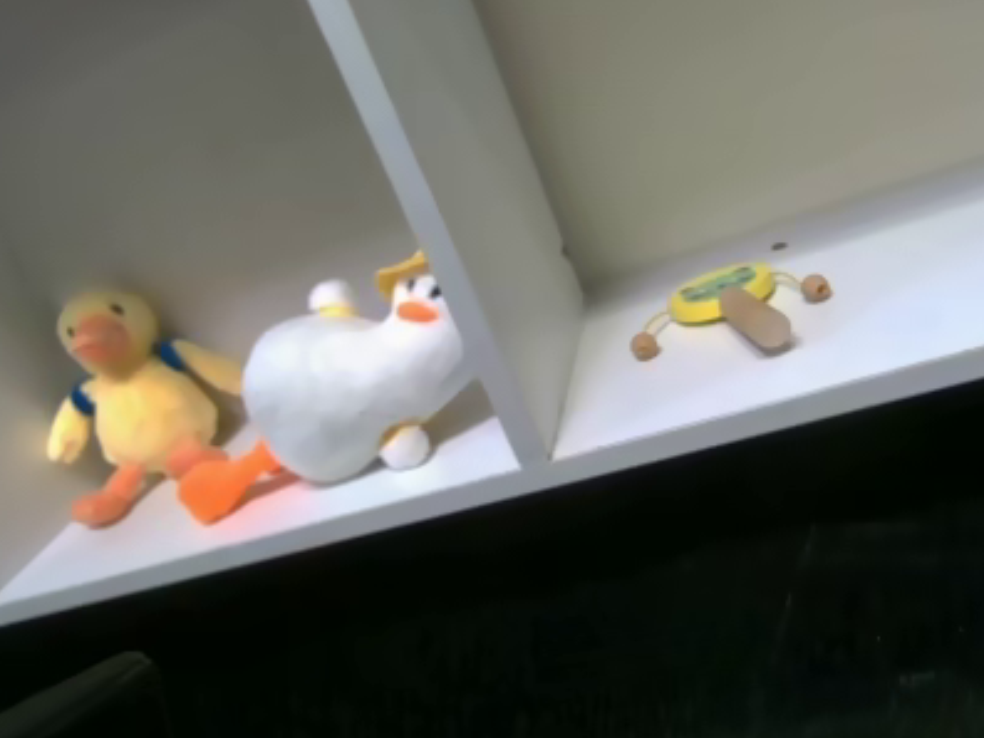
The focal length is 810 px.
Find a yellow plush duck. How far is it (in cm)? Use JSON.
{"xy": [147, 409], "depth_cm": 45.2}
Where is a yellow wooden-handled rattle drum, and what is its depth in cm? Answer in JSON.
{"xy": [724, 295], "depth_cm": 37.1}
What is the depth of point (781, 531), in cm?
37.2
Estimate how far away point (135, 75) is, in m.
0.421
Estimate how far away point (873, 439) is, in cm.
39.9
